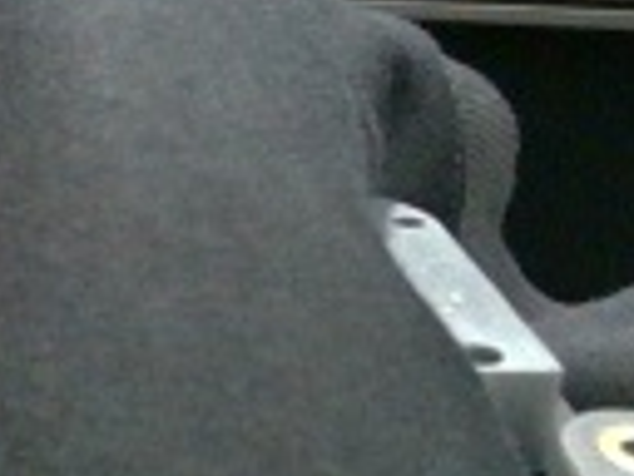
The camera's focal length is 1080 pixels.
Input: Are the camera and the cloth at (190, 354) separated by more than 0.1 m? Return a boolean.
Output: false
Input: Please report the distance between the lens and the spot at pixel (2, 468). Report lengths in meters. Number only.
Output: 0.074
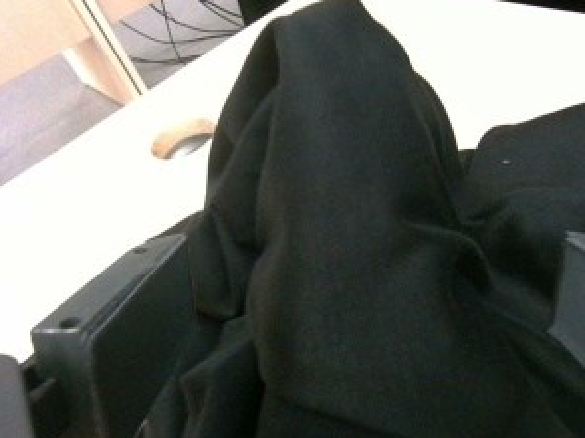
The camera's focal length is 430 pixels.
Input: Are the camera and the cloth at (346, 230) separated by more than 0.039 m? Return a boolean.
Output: true
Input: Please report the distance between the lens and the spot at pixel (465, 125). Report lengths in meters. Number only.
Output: 0.252
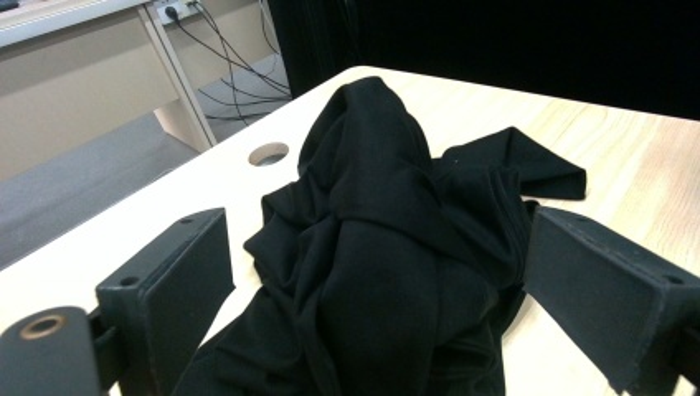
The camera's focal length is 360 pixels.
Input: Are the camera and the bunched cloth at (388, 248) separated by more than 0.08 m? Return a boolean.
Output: true
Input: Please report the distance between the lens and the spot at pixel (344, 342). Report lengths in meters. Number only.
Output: 0.168
